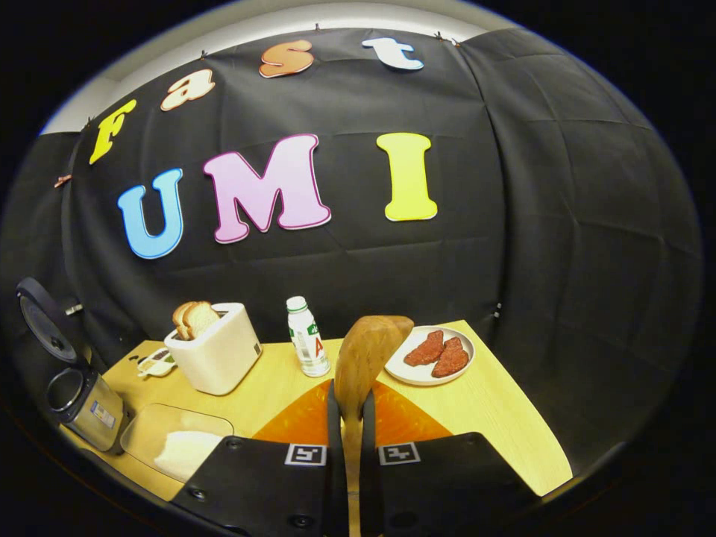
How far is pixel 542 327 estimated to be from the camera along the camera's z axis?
0.621 meters

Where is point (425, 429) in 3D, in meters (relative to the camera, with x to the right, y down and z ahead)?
(0.028, 0.073, 0.073)

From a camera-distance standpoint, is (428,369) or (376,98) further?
(376,98)

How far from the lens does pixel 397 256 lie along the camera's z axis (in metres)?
0.705

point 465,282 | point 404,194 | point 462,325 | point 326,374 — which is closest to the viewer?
point 326,374

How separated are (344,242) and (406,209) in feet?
0.697

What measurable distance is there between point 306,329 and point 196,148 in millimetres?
717

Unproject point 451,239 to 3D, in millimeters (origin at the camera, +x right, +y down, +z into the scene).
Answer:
(299, -107, 716)

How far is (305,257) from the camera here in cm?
67.4

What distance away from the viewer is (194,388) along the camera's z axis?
40.1 cm

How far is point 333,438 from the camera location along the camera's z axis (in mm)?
68

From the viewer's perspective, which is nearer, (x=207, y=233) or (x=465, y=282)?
(x=207, y=233)

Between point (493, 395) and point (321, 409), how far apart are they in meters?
0.381

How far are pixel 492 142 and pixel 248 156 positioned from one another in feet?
2.736

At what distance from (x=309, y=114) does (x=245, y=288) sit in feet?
2.117

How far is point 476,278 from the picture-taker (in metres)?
0.762

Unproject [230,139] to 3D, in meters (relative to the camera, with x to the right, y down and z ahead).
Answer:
(-0.389, -0.460, 0.559)

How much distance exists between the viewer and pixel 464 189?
0.685 m

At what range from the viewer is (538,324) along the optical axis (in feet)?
2.085

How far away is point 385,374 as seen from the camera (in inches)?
17.46

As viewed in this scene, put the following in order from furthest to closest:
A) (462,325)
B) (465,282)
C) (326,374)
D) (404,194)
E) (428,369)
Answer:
(465,282), (404,194), (462,325), (326,374), (428,369)

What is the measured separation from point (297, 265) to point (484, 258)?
0.619m

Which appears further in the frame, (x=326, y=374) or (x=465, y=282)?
(x=465, y=282)
